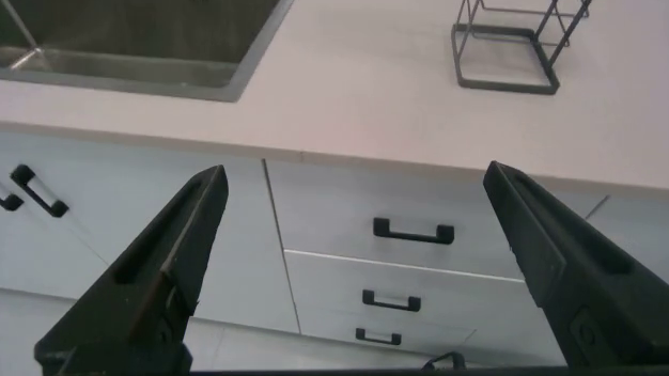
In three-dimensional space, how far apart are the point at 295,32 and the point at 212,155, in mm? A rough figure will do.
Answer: Roughly 197mm
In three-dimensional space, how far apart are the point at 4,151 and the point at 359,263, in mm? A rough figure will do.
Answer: Roughly 478mm
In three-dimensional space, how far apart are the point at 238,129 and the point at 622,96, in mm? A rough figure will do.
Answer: Roughly 419mm
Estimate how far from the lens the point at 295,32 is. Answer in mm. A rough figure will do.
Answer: Roughly 440mm
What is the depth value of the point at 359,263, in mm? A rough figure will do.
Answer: Roughly 542mm
